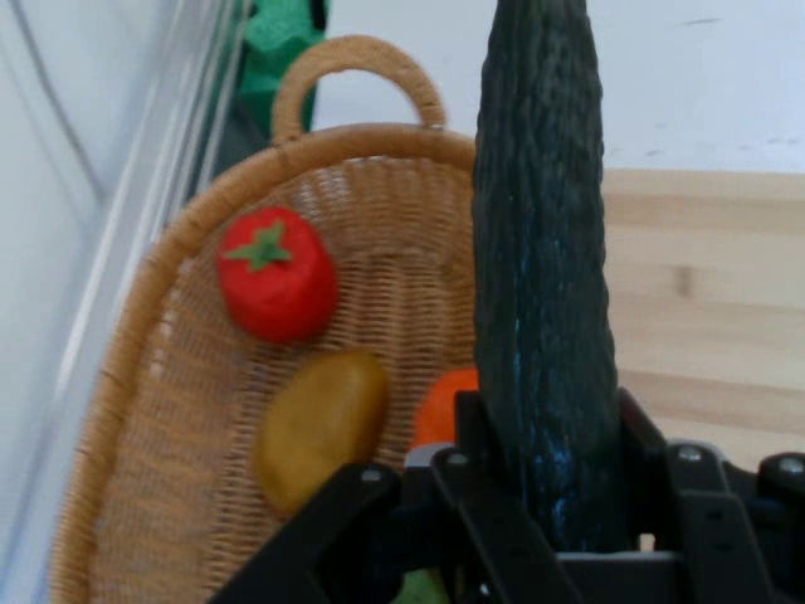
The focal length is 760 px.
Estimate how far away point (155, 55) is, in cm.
69.7
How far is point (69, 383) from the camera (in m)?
0.548
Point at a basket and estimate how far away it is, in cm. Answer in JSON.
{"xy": [164, 376], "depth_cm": 43.9}
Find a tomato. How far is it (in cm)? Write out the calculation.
Location: (274, 273)
Opposite edges: (245, 215), (306, 336)
Apparent size = sqrt((306 - 245)^2 + (336 - 215)^2) = 136 px
True size ≈ 7.9 cm
Depth = focal length * true size / apparent size = 760 * 7.9 / 136 = 44.1 cm
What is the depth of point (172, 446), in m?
0.433
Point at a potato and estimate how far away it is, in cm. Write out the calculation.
Location: (322, 424)
Opposite edges: (254, 469), (386, 375)
Apparent size = sqrt((386 - 254)^2 + (469 - 375)^2) = 162 px
True size ≈ 8.1 cm
Depth = focal length * true size / apparent size = 760 * 8.1 / 162 = 38.0 cm
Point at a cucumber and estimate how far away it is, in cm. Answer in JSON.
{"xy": [542, 276], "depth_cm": 15.4}
